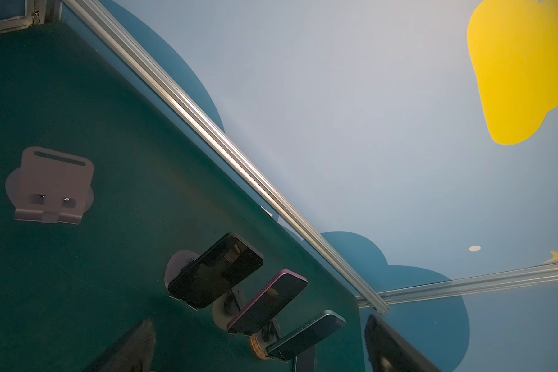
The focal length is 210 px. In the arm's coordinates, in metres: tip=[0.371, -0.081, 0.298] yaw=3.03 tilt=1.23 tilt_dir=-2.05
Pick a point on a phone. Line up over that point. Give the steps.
Phone: at (285, 285)
Where the gripper would land: (93, 349)
Gap right in the picture ≈ 0.196 m
Gap up in the picture ≈ 0.078 m
Picture right, in the arm's axes = (cos(yaw), sin(yaw)) = (cos(3.03), sin(3.03)) = (-0.994, 0.111)
Picture up, in the arm's axes = (-sin(yaw), cos(yaw)) = (-0.111, -0.994)
Move = gap right * picture right + gap up * picture up = 0.196 * (-0.994, 0.111) + 0.078 * (-0.111, -0.994) = (-0.203, -0.056) m
Target = tip + move = (0.371, -0.081) + (-0.203, -0.056) = (0.168, -0.137) m
Length of the move = sqrt((-0.203)^2 + (-0.056)^2) = 0.211 m
Already lined up (within 0.02 m)? 0.211 >= 0.02, so no
